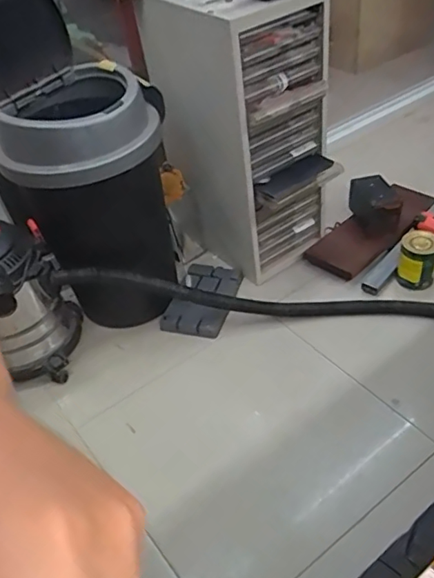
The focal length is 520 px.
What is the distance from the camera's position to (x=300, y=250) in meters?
1.588

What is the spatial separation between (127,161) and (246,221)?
1.368ft

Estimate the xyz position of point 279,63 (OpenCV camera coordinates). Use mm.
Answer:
(145, -505, 1244)

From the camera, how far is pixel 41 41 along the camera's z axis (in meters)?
1.286

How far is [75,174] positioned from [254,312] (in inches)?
22.37

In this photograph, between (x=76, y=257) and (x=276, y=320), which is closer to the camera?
(x=76, y=257)

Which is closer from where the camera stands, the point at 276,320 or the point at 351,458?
the point at 351,458

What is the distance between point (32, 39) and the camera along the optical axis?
1289 millimetres

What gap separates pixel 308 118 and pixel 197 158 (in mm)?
312

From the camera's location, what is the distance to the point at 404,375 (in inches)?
50.46

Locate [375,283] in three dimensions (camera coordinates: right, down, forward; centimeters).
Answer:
(46.6, -1.3, 151.7)

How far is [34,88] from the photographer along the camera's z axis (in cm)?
129.3

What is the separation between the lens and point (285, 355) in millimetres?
1376

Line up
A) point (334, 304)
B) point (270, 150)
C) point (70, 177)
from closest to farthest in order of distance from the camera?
1. point (70, 177)
2. point (270, 150)
3. point (334, 304)

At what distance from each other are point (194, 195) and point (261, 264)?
289 mm

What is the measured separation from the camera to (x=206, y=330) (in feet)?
4.766

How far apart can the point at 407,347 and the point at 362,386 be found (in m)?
0.185

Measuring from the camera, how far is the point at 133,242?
4.457ft

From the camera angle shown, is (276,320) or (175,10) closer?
(175,10)

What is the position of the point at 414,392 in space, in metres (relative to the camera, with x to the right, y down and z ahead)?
(0.482, 0.253, 1.228)

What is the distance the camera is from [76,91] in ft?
4.263

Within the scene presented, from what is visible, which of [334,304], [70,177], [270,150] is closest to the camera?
[70,177]

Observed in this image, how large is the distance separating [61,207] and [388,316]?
2.946 feet
